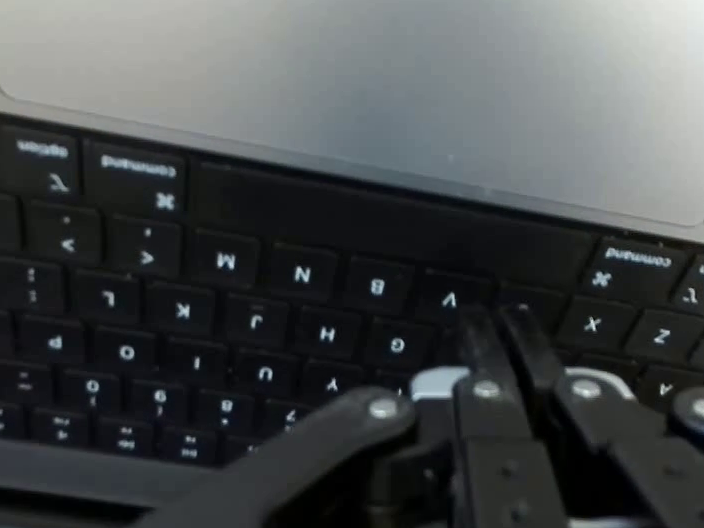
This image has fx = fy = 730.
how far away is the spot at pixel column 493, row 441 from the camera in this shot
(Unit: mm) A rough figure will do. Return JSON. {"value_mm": 104}
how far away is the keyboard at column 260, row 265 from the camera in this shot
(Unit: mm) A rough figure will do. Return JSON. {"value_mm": 181}
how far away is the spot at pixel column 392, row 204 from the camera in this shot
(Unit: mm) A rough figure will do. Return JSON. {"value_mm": 169}
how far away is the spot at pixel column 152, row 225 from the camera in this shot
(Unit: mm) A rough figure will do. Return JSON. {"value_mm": 174}
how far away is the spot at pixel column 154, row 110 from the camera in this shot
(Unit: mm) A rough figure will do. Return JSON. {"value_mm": 157}
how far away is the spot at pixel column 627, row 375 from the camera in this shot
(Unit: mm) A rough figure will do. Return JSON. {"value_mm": 200}
